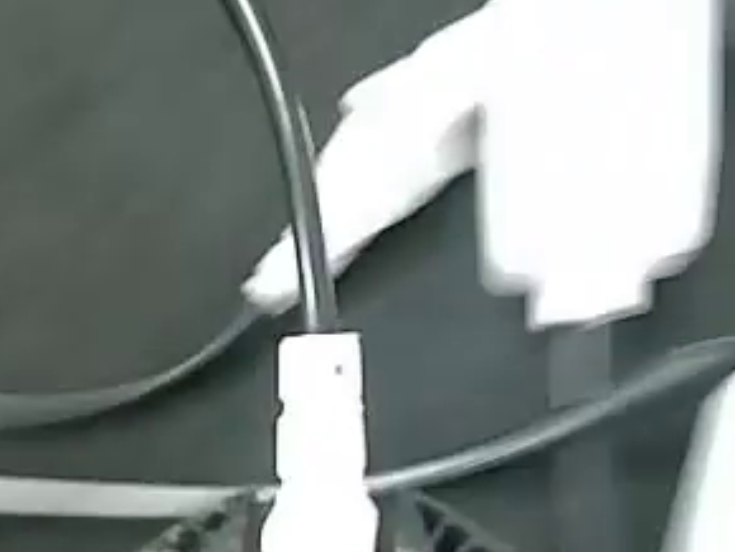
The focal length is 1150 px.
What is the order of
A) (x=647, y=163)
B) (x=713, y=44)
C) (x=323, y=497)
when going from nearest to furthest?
(x=323, y=497) < (x=647, y=163) < (x=713, y=44)

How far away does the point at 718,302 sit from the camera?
7.69 inches

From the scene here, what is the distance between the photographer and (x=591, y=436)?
19.0 cm

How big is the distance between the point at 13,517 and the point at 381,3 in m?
0.11

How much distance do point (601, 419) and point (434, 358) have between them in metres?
0.03

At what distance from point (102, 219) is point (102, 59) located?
0.03m

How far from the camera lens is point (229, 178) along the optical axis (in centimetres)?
20.9

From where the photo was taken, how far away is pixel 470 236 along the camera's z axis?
202mm

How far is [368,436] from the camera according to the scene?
0.19m

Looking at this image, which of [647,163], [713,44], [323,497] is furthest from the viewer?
[713,44]

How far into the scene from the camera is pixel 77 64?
21.8 centimetres

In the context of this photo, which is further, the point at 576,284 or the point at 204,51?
the point at 204,51

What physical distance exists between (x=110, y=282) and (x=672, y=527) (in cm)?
10.5

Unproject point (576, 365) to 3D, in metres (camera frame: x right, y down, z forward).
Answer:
(0.036, 0.015, 0.194)

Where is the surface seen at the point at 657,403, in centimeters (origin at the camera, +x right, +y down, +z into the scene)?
(4.9, 2.1, 19.1)

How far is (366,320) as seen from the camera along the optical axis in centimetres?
19.9

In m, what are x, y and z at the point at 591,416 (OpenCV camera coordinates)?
(0.037, 0.023, 0.189)

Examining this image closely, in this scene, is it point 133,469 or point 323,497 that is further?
point 133,469

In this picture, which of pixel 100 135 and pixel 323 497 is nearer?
pixel 323 497

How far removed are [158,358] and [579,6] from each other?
0.09 metres

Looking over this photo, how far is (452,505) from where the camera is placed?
0.19 metres

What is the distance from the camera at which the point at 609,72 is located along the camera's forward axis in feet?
0.62

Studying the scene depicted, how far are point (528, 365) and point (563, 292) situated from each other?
15mm
